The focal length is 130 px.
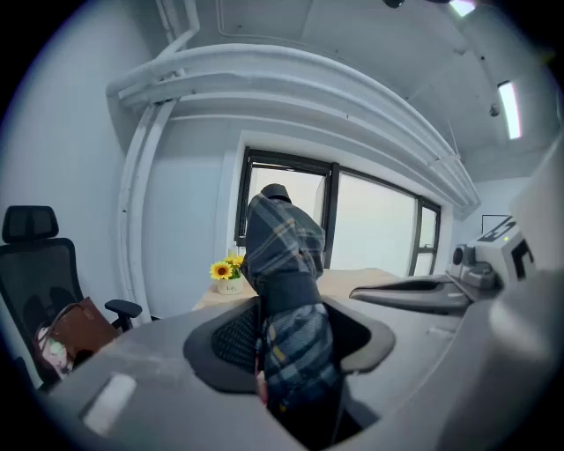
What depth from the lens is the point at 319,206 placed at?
1346mm

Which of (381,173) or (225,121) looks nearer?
(225,121)

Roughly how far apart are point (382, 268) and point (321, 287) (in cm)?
128.7

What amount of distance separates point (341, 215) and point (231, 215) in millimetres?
1067

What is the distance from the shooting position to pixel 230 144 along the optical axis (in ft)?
2.876

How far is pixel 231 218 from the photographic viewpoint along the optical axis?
991mm

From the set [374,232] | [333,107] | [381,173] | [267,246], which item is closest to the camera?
[267,246]

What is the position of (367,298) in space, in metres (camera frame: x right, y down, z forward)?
(0.076, 0.064, 0.100)

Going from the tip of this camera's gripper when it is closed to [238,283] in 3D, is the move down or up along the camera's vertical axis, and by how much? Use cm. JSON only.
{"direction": "down", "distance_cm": 20.7}

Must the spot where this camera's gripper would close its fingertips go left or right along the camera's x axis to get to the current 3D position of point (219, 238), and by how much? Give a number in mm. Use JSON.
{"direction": "left", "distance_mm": 458}

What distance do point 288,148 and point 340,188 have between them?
2.221 ft

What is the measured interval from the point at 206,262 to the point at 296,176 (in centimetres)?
113.1

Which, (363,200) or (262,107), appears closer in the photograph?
(262,107)

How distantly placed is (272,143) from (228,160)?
1.410ft

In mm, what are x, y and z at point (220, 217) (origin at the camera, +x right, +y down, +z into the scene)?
(-442, -69, 885)

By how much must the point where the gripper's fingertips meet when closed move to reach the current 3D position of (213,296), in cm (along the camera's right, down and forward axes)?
(-31.7, 25.5, 40.1)

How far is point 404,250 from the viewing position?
1492mm

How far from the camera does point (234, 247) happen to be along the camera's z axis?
2.868 feet

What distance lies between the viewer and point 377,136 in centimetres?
91.2

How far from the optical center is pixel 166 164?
0.816 meters

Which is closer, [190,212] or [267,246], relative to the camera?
[267,246]

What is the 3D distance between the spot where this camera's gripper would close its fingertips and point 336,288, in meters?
0.730

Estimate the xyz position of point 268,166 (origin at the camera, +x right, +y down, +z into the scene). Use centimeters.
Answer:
(-14.5, -57.8, 120.8)

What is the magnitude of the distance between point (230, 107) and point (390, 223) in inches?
84.14

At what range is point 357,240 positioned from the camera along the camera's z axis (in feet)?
4.474

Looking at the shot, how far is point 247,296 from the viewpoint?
22.19 inches

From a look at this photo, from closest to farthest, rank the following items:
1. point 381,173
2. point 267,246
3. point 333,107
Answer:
point 267,246 < point 333,107 < point 381,173
